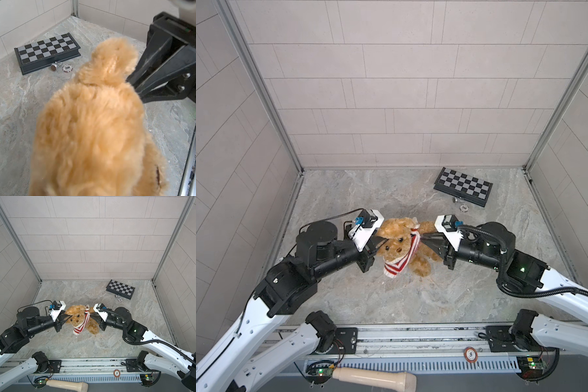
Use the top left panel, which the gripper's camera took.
the closed folding chessboard @ (47, 49) longest dimension - 25 centimetres
the white poker chip @ (67, 68)–the closed folding chessboard @ (47, 49) distance - 12 centimetres
viewer distance to the white poker chip @ (67, 68) - 64 centimetres
